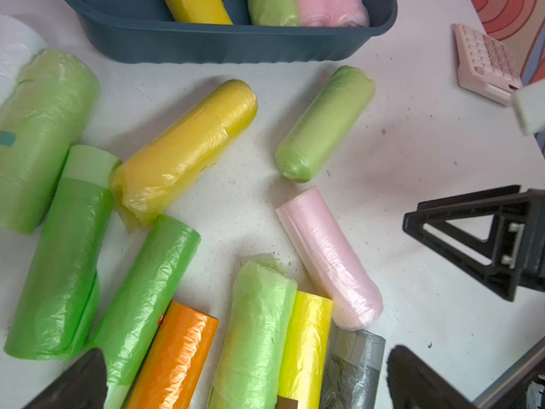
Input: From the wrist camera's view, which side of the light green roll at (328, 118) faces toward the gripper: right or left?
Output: Left
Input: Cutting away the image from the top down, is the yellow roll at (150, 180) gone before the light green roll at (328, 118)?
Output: No
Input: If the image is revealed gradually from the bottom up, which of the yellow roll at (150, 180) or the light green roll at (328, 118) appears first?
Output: The yellow roll
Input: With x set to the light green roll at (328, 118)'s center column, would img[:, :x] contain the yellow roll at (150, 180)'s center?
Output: Yes
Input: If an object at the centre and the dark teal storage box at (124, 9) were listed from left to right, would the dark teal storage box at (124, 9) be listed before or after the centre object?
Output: Before
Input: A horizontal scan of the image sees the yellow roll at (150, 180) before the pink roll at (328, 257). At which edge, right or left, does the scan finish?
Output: Right
